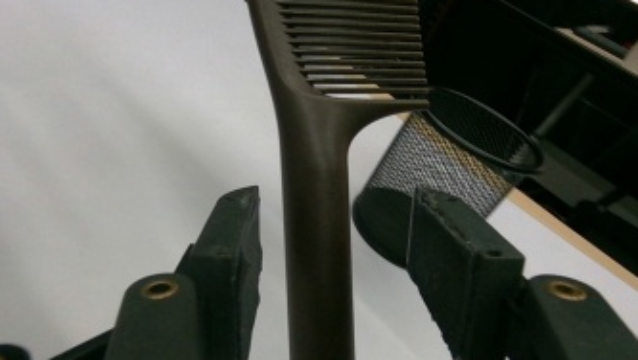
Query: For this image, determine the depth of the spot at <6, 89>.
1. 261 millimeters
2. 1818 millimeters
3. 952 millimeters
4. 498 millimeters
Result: 1. 261 millimeters
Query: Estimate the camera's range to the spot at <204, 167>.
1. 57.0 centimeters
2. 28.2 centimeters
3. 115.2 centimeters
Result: 2. 28.2 centimeters
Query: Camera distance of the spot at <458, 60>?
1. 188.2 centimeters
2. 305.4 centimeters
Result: 1. 188.2 centimeters
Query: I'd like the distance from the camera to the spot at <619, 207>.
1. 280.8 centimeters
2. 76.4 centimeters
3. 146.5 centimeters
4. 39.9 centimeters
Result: 3. 146.5 centimeters
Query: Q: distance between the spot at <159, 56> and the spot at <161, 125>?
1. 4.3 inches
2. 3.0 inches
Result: 1. 4.3 inches
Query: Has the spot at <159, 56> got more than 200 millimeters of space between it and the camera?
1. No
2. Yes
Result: 2. Yes
